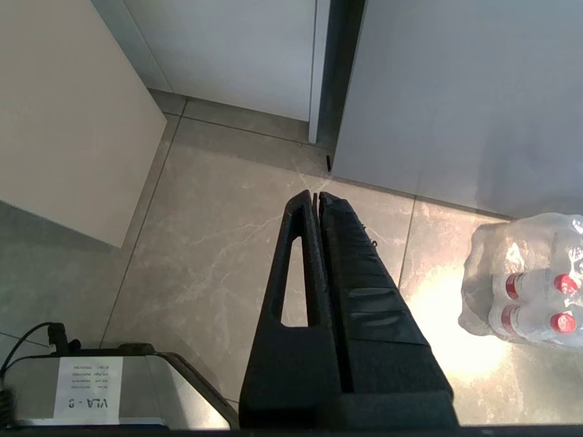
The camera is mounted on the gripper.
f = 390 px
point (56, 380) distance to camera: 57 cm
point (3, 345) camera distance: 81 cm
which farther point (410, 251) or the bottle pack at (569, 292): Point (410, 251)
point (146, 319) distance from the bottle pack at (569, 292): 76 cm
